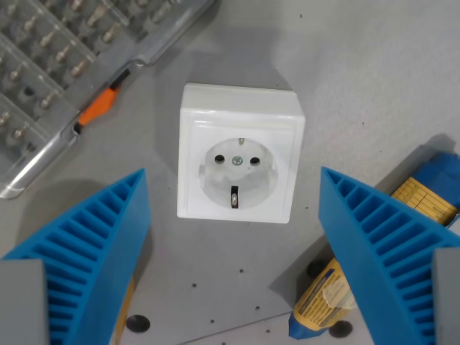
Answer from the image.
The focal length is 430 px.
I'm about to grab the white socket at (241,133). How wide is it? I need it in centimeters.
6.0 cm

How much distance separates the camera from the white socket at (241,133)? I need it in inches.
8.3 in

